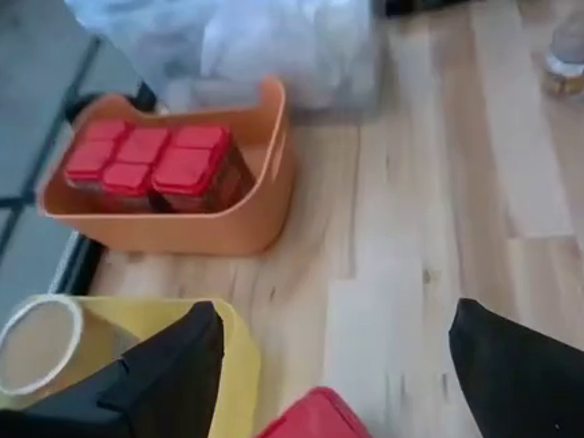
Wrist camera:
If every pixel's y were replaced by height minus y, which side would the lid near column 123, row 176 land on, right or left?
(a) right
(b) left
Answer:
b
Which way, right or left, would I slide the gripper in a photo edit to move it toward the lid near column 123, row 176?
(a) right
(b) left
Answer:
b
